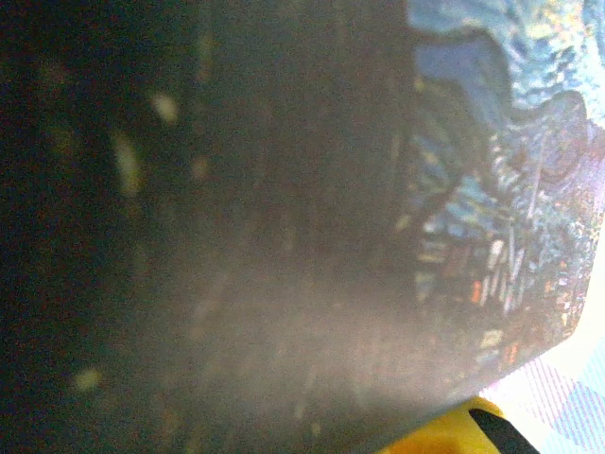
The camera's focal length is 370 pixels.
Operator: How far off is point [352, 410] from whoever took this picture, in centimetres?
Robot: Looks like 4.7 centimetres.
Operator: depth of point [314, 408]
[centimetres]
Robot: Estimated at 4.4 centimetres.
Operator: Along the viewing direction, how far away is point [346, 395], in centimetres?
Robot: Roughly 4.6 centimetres from the viewpoint.
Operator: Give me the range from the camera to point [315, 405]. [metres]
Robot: Maybe 0.044 metres.
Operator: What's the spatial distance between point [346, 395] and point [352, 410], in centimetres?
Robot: About 0.3 centimetres.
